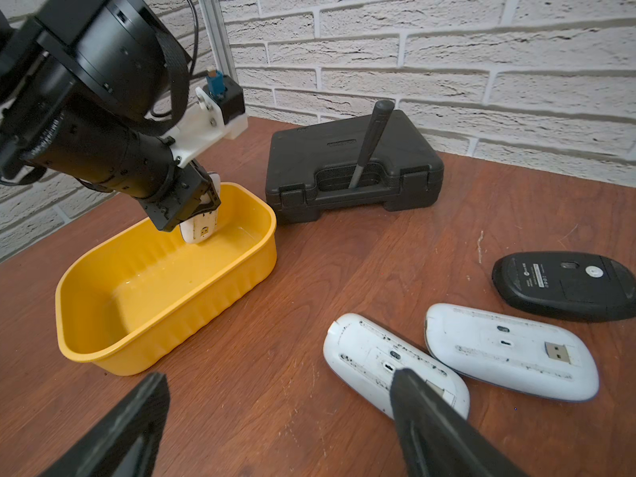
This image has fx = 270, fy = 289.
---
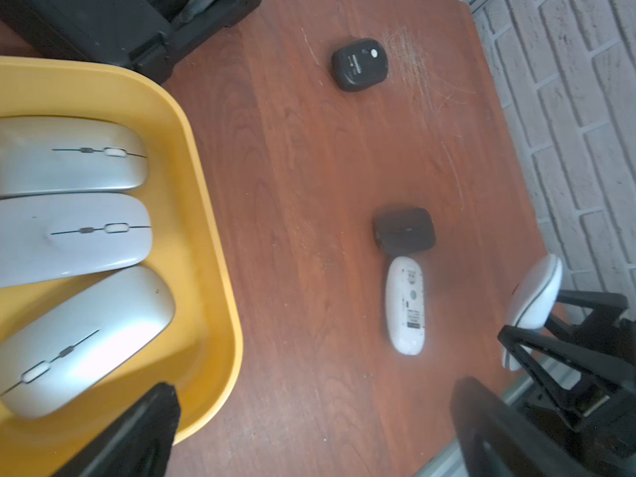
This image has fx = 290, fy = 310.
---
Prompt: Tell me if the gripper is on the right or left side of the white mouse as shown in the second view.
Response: Right.

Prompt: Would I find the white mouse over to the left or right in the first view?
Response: Right.

